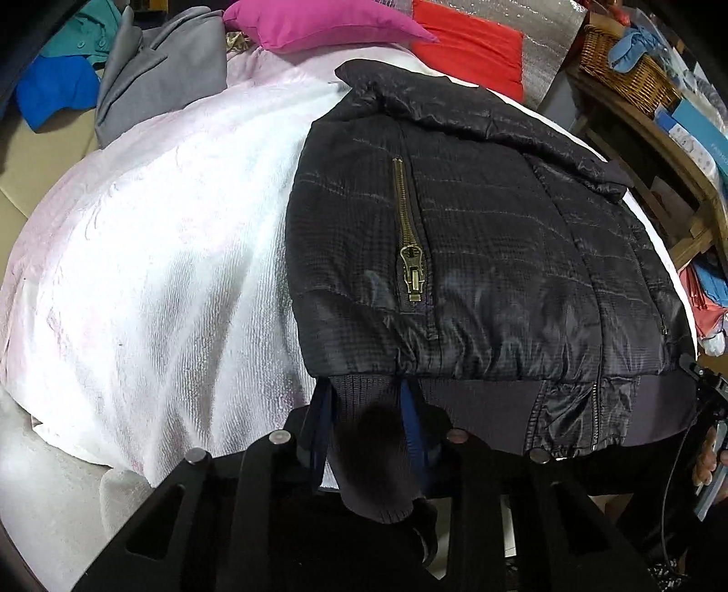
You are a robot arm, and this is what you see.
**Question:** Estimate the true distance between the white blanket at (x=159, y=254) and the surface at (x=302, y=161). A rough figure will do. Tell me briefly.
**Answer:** ~12 centimeters

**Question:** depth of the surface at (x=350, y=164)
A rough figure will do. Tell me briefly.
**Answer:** Close to 18 centimeters.

